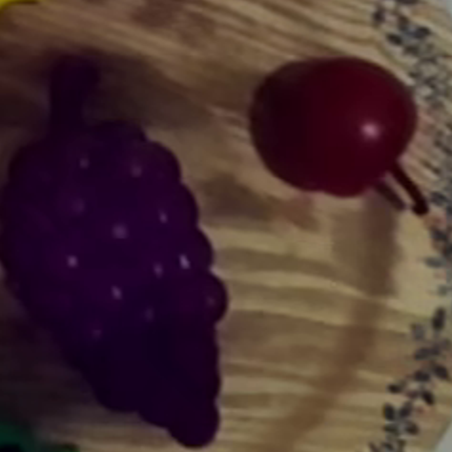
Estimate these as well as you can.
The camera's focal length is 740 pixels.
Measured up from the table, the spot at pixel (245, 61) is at 0.0 centimetres.
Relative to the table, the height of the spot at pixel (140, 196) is 5.4 centimetres.
